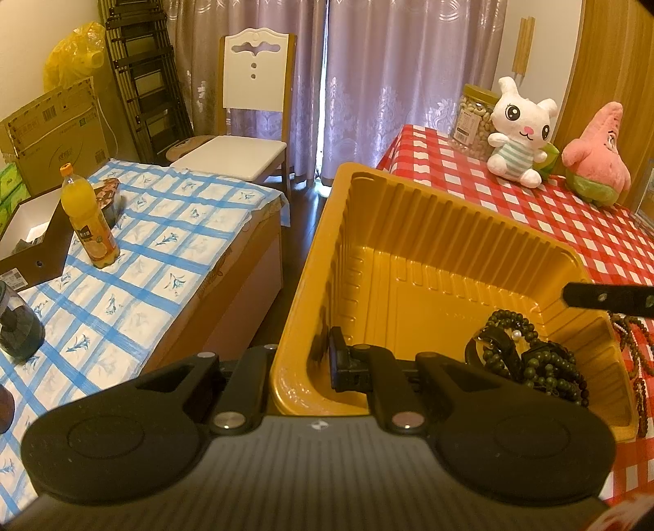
Is the spot at pixel [249, 39] further back in the scene than the spot at pixel [153, 131]? (Y/N)
N.

The spot at pixel [507, 197] further away than the spot at pixel [198, 402]? (Y/N)
Y.

Checking: how far is the spot at pixel [521, 232] from my camera right now in cm? Roughly is fine.
24

